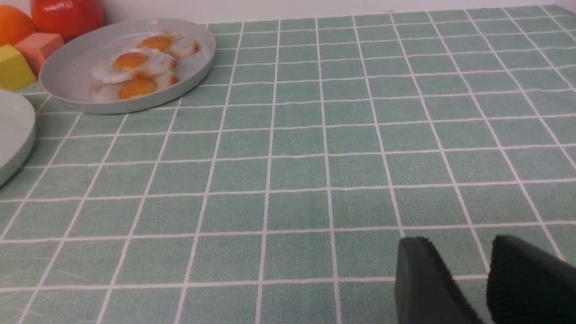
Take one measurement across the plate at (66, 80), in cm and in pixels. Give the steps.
Real size ≈ 18.3 cm
Edge pixels: (43, 86), (215, 47)
Size in pixels = √((215 − 43)² + (86 − 47)²) = 176 px
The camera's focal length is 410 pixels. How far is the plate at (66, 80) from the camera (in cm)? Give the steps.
Distance from the camera = focal length × real size ÷ size in pixels = 410 × 18.3 ÷ 176 = 42.6 cm
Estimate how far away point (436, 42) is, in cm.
48.0
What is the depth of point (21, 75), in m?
0.446
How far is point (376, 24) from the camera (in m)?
0.522
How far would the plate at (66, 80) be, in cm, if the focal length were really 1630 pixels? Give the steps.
Distance from the camera = focal length × real size ÷ size in pixels = 1630 × 18.3 ÷ 176 = 169.5 cm
